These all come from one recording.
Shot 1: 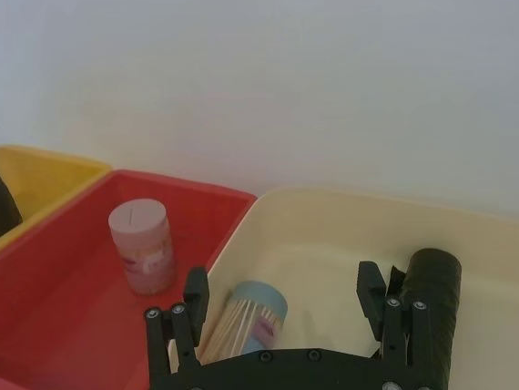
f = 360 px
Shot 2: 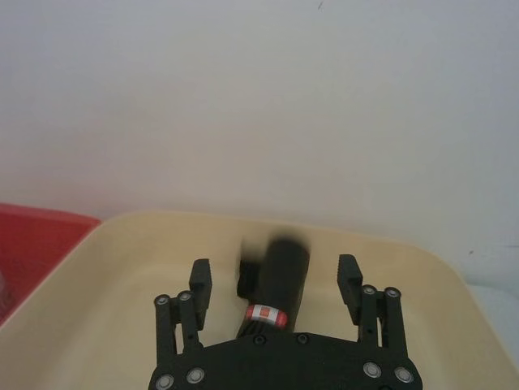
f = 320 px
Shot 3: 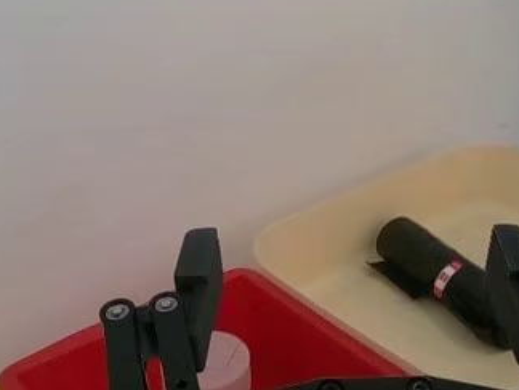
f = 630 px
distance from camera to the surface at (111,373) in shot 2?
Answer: 26.8 cm
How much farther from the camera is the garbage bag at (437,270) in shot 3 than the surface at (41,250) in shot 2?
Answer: 20.0 cm
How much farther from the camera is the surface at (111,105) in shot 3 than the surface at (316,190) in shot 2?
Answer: 8.7 cm
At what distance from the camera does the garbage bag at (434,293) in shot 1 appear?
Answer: 27.9 cm
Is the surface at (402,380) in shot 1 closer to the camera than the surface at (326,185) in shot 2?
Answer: yes
